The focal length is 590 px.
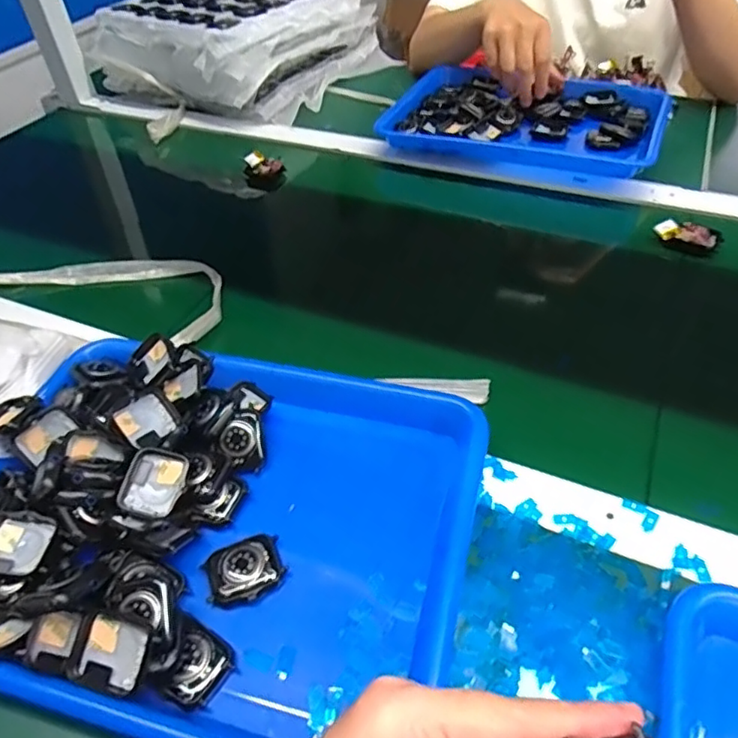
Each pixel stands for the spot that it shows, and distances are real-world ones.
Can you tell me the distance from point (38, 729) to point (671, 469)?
49.2cm

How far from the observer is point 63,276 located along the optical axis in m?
0.594

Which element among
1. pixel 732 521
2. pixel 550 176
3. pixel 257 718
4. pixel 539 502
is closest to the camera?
pixel 257 718

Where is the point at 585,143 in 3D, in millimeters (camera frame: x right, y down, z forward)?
(259, -270, 711)

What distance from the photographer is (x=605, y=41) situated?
900 mm

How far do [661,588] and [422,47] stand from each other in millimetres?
810

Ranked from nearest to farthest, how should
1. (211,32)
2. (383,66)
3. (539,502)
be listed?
1. (539,502)
2. (211,32)
3. (383,66)

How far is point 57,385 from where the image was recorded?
0.452 meters

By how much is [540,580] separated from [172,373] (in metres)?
0.298

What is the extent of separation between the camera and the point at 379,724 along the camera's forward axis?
0.651 ft

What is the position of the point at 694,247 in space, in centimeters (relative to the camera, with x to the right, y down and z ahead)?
(32.2, -12.0, 58.6)

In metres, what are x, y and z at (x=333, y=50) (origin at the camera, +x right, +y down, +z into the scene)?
(-0.054, -0.485, 0.903)

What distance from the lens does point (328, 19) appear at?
882 mm

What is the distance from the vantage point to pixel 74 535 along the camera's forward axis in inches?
14.26

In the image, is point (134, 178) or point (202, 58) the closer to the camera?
point (202, 58)

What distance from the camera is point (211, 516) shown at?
383 millimetres

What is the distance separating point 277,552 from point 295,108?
668 millimetres

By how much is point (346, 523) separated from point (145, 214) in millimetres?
857

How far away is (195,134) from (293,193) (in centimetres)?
154.8

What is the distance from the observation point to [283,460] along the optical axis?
426 millimetres

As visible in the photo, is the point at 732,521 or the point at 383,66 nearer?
the point at 732,521

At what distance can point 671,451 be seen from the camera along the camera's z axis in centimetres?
51.3

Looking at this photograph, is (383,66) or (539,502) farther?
(383,66)
